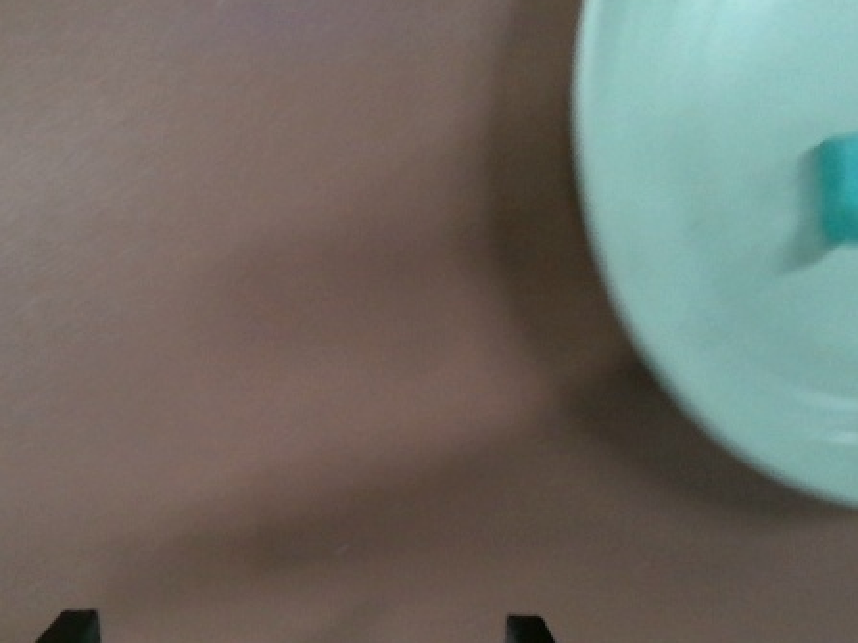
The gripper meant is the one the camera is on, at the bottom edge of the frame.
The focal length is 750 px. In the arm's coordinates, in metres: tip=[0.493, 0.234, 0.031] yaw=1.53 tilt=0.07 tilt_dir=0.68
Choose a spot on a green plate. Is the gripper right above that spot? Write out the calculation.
Green plate: at (751, 31)
Spot straight below the gripper: (309, 560)
Offset right in the image ≈ 0.108 m
Offset up in the image ≈ 0.134 m
Image right, in the arm's axes = (cos(yaw), sin(yaw)) = (cos(1.53), sin(1.53)) = (0.041, 0.999)
Image up, in the arm's axes = (-sin(yaw), cos(yaw)) = (-0.999, 0.041)
Move = offset right × image right + offset up × image up = 0.108 × (0.041, 0.999) + 0.134 × (-0.999, 0.041) = (-0.129, 0.113) m
Target = tip + move = (0.493, 0.234) + (-0.129, 0.113) = (0.364, 0.347) m
Distance to move = √((-0.129)² + 0.113²) = 0.171 m
Lined up (within 0.02 m)? 0.171 ≥ 0.02, so no
